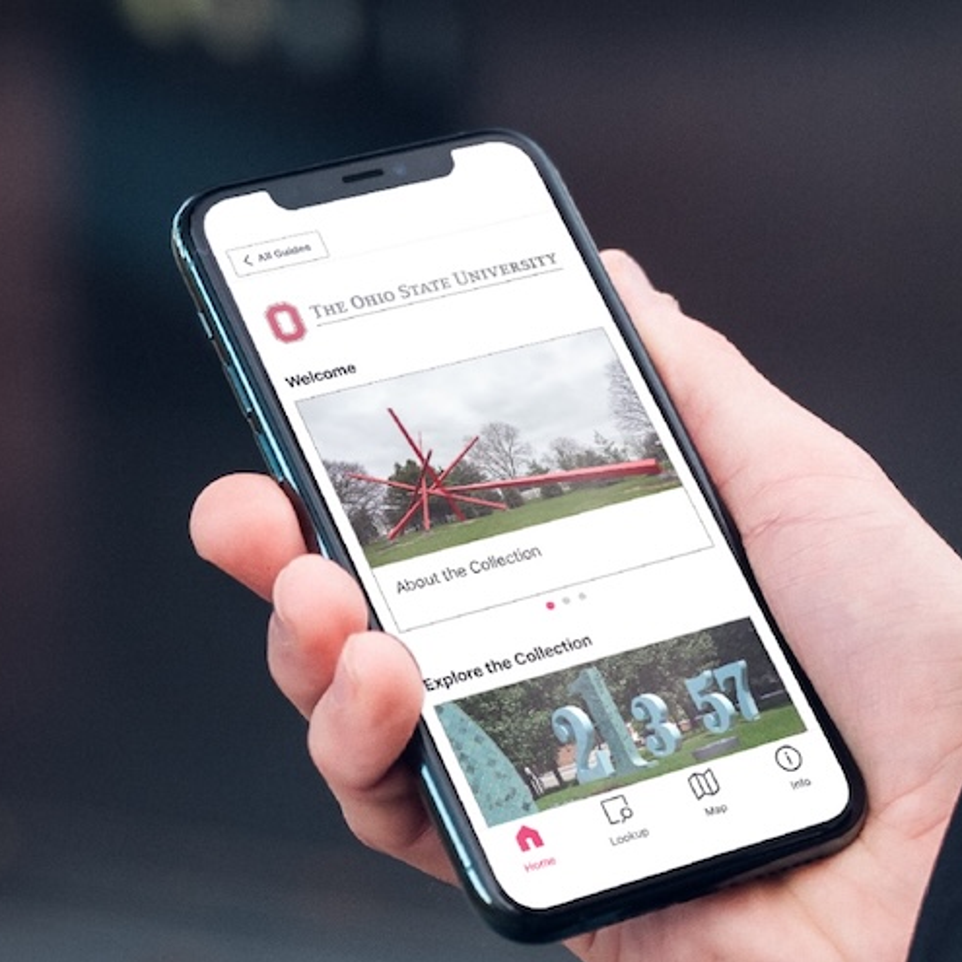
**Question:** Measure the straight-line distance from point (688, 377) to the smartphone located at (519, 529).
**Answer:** Approx. 0.051 metres.

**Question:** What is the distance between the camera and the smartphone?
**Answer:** Approx. 0.473 metres.

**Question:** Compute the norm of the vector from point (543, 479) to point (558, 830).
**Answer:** Approx. 0.067 metres.

